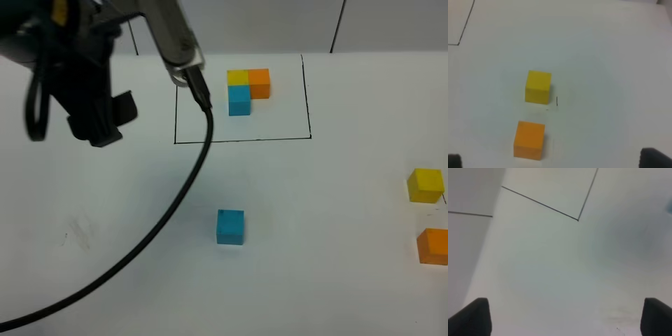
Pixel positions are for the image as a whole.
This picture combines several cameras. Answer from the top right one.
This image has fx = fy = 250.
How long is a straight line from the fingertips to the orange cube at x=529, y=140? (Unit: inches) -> 9.7 in.
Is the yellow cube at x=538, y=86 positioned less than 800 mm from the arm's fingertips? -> Yes.
